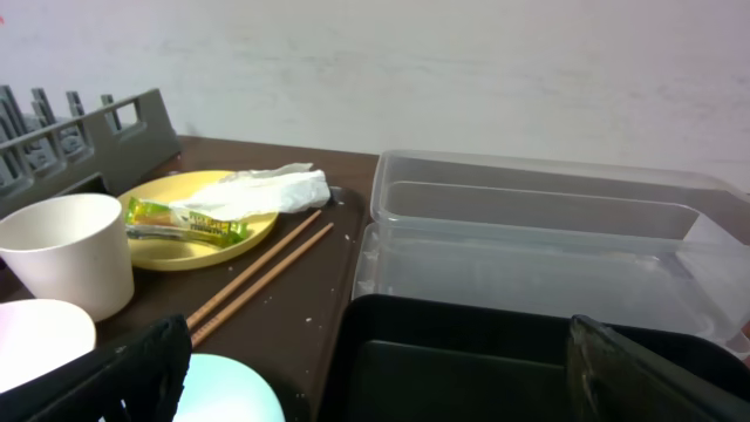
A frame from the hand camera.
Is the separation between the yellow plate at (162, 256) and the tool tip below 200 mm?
No
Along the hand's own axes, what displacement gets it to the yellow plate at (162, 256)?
Left: 206 mm / down: 124 mm / forward: 244 mm
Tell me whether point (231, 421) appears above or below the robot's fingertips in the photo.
Below
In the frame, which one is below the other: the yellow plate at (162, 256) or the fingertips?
The fingertips
